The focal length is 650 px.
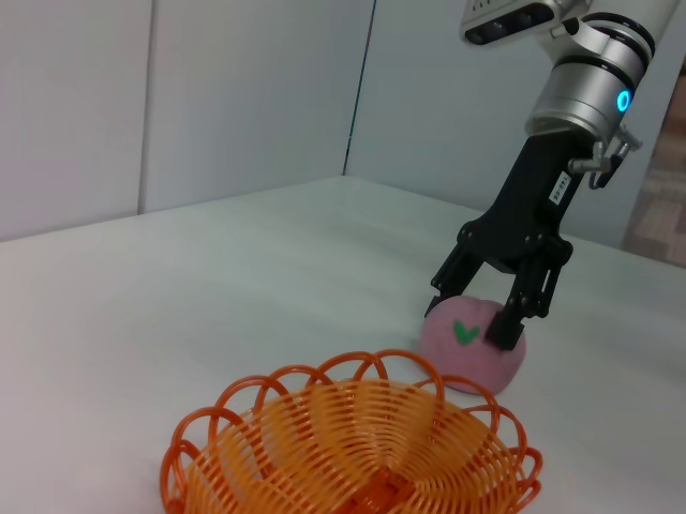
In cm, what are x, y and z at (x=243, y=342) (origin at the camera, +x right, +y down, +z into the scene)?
(-5.6, 5.0, 39.9)

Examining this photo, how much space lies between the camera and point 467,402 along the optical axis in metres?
0.374

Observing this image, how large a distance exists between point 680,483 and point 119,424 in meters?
0.279

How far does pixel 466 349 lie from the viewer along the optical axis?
37.8 cm

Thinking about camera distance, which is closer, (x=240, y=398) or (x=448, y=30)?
(x=240, y=398)

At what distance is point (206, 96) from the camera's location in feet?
1.997

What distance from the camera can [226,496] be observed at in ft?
0.800

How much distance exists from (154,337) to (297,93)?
1.371 feet

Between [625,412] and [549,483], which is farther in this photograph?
[625,412]

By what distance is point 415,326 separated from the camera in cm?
46.2

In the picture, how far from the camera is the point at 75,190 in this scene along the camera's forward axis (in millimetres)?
522

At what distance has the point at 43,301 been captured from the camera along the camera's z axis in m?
0.407

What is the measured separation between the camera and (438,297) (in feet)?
1.353

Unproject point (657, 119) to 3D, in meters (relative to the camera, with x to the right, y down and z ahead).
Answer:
(0.347, -0.152, 0.712)

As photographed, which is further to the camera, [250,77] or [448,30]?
[448,30]

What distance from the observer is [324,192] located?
30.87 inches

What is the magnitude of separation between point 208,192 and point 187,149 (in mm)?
58

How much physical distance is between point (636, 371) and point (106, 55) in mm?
450

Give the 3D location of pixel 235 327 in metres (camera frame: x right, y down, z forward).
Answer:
(-0.064, 0.043, 0.415)

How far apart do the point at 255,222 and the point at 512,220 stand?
11.99 inches

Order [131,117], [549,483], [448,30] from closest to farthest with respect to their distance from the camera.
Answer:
[549,483], [131,117], [448,30]

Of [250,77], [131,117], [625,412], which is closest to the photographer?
[625,412]

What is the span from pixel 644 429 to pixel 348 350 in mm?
177
